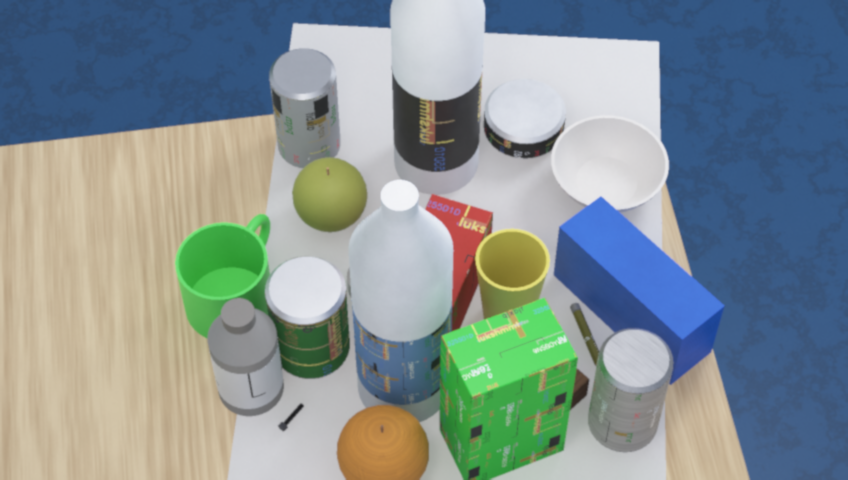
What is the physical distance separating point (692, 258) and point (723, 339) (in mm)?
158

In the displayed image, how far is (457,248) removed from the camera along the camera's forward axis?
1582 mm

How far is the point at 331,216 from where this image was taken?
164.0 centimetres

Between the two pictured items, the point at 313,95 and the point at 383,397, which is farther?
the point at 313,95

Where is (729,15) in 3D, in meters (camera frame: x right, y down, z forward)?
(0.555, -0.408, 3.026)

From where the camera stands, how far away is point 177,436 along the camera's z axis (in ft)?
5.113

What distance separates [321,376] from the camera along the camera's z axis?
1.586m

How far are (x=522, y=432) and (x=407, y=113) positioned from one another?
0.341 m

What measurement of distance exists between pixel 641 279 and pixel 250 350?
36.9 cm

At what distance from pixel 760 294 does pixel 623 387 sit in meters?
1.298

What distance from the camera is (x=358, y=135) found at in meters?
1.755

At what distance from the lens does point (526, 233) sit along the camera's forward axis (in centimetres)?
156.3

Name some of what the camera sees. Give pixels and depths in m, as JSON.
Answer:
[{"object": "can", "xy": [309, 316], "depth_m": 1.502}, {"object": "box", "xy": [506, 391], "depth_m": 1.400}]

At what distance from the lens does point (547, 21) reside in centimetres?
301.8

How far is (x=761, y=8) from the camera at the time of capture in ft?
9.960

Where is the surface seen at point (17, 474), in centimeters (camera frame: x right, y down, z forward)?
(-37.5, 21.6, 153.7)

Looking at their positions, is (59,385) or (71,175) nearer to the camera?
(59,385)
